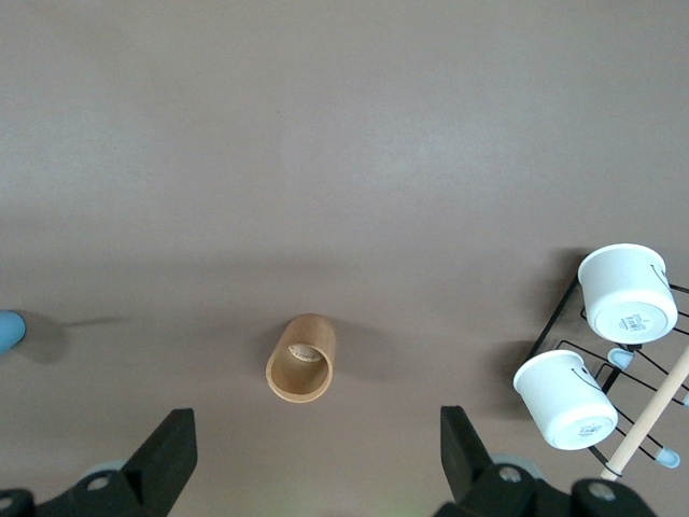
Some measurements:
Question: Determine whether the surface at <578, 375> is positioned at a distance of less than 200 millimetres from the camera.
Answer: No.

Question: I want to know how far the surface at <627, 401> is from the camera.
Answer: About 630 millimetres.

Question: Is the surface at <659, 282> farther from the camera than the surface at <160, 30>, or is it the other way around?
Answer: The surface at <160, 30>.

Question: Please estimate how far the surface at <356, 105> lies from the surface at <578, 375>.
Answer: About 453 millimetres.

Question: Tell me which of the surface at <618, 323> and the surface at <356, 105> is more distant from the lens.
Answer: The surface at <356, 105>.

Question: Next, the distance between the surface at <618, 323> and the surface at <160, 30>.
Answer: About 703 millimetres.

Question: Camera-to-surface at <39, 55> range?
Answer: About 587 millimetres.

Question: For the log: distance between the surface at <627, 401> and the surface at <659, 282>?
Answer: About 266 millimetres.

